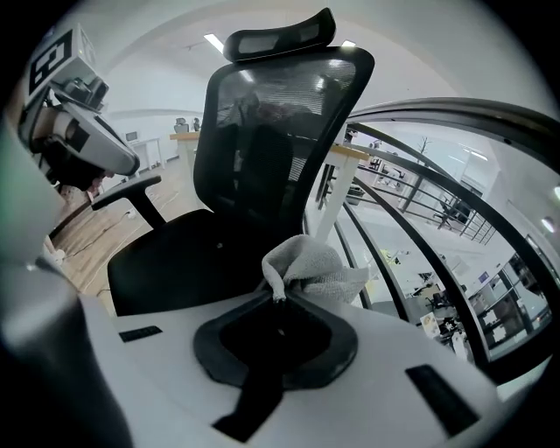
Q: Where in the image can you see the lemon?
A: I don't see the lemon anywhere in the frame.
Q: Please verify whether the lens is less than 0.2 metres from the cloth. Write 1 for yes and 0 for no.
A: 1
